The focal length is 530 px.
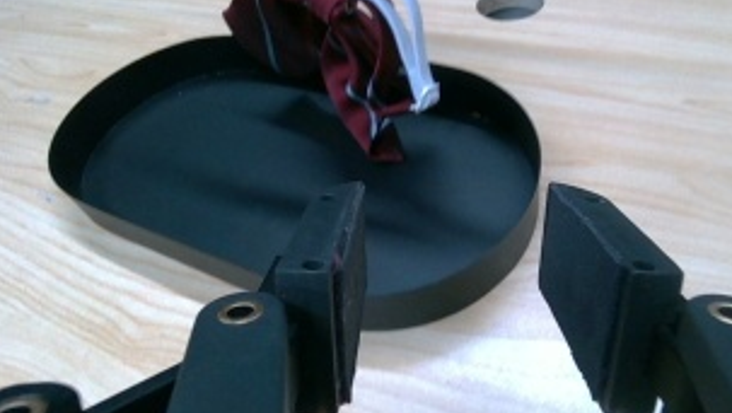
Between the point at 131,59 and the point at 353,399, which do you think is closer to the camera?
the point at 353,399

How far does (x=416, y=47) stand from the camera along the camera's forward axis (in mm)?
216

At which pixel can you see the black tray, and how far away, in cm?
(469,269), 20.7 cm

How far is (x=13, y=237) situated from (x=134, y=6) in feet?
0.911

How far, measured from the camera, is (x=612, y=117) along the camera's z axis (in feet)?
0.929

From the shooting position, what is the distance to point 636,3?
0.348 metres

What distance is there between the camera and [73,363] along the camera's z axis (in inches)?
10.08

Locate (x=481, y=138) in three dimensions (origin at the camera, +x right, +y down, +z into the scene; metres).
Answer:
(0.065, -0.038, 0.289)

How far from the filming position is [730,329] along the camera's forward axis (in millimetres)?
61

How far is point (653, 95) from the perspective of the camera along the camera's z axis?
28.7 cm

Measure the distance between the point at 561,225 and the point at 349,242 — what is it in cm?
3.9

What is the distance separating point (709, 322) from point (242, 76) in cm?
36.1

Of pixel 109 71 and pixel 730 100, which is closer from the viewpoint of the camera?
pixel 730 100

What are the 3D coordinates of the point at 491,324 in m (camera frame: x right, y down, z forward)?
(0.054, 0.051, 0.220)

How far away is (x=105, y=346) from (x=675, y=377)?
255 millimetres

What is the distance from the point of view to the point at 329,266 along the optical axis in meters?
0.075

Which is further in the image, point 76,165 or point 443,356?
point 76,165

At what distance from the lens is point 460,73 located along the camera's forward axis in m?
0.285

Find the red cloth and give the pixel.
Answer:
(317, 20)
